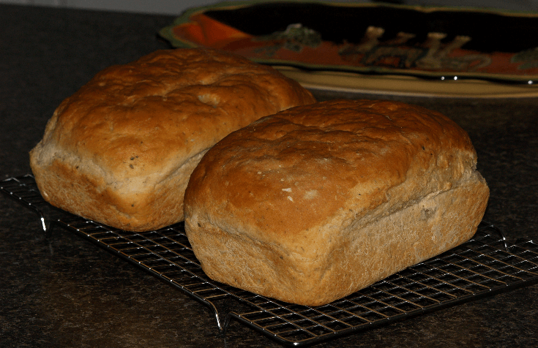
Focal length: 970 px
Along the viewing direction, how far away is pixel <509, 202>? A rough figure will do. ~84 centimetres
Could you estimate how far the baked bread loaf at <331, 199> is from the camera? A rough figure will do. ~64 centimetres
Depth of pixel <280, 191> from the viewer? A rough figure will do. ~64 centimetres
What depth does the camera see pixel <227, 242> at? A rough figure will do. ~68 centimetres
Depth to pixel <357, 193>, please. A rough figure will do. ~65 centimetres
